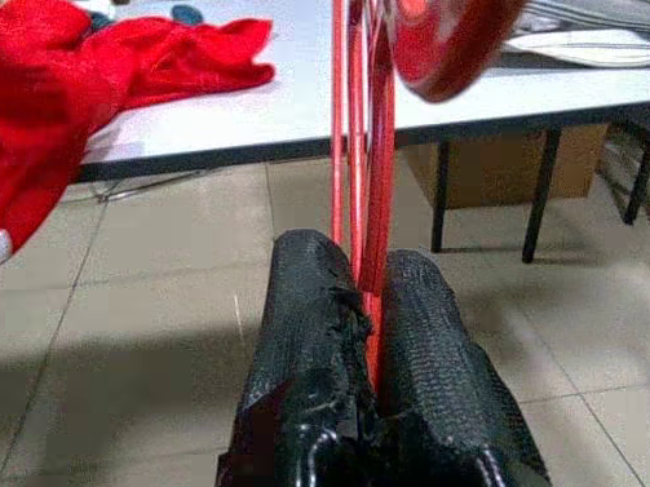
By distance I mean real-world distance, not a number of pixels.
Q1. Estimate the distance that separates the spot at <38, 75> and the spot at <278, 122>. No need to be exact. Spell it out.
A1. one hundred eighty-one millimetres

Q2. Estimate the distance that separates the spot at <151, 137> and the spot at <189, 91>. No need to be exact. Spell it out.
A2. one hundred millimetres

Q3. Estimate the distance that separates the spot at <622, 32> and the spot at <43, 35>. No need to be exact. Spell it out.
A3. five hundred sixty-two millimetres

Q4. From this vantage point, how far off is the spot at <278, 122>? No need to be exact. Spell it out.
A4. four hundred thirty-five millimetres

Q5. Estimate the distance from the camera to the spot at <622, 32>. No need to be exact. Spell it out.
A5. five hundred thirty-three millimetres

